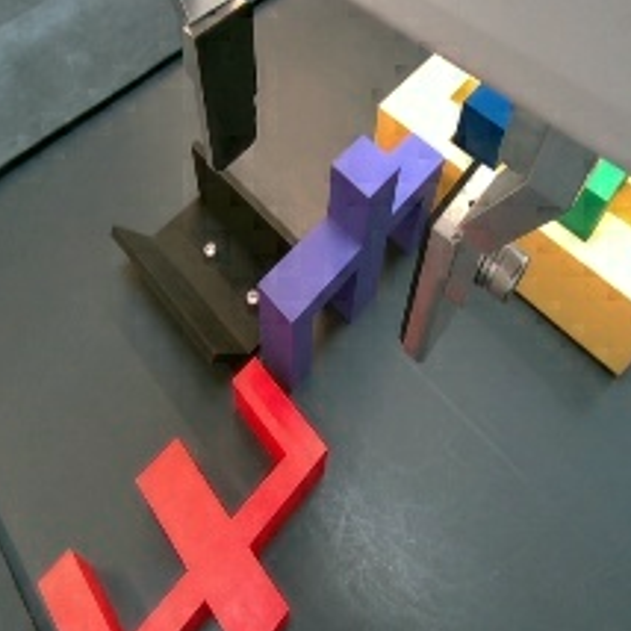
**Question:** Who's farther from the camera here, the fixture located at (204, 266) or the surface at (193, 535)?
**Answer:** the fixture located at (204, 266)

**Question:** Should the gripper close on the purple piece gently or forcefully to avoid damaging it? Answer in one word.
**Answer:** Gently

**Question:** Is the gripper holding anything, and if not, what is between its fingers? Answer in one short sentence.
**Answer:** The gripper doesn't appear to be holding anything, but its open fingers are on either side of a purple block piece.

**Question:** Find the depth of the surface at (405, 225). Answer in centimetres.
**Answer:** 36.9 cm

**Question:** Estimate, in the real 3D scene, the distance from the surface at (405, 225) to the fixture located at (204, 266). Answer in centimetres.
**Answer:** 16.1 cm

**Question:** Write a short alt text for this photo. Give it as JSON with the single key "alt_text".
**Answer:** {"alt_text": "An open robot gripper over a purple block piece beside a black holder, with a red piece in front and a yellow block behind on a dark surface."}

